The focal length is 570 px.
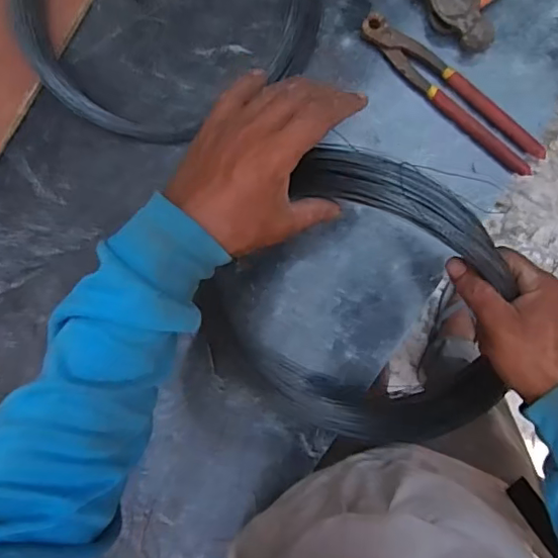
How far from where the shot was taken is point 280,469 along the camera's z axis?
603 millimetres

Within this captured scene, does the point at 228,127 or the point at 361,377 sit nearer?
the point at 228,127

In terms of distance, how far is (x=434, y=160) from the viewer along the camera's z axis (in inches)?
22.26

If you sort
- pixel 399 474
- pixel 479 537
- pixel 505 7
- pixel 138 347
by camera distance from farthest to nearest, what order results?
pixel 505 7 → pixel 399 474 → pixel 479 537 → pixel 138 347

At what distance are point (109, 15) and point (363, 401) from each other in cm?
47.9

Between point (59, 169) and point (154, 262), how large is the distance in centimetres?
33.6

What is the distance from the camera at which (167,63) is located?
24.03 inches

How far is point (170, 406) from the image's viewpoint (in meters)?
0.610

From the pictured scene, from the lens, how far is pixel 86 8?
60.7 centimetres

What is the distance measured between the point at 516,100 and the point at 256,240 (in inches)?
13.74

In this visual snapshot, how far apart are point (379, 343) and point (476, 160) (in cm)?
21.0

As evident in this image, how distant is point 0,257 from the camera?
63.8 cm

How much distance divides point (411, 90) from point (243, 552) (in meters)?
0.472

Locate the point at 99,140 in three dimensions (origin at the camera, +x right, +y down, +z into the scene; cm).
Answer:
(-18.4, -14.5, 60.8)

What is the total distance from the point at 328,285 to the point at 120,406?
0.930ft

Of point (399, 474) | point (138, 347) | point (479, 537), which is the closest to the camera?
point (138, 347)

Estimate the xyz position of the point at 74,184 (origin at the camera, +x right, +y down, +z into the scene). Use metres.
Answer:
(-0.214, -0.101, 0.624)

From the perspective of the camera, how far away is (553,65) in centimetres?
54.8

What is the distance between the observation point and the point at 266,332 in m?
0.584

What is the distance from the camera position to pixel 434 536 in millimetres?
380

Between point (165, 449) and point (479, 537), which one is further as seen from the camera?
point (165, 449)

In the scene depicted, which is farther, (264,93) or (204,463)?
(204,463)

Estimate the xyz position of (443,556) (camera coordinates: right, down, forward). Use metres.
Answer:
(0.105, 0.175, 0.360)
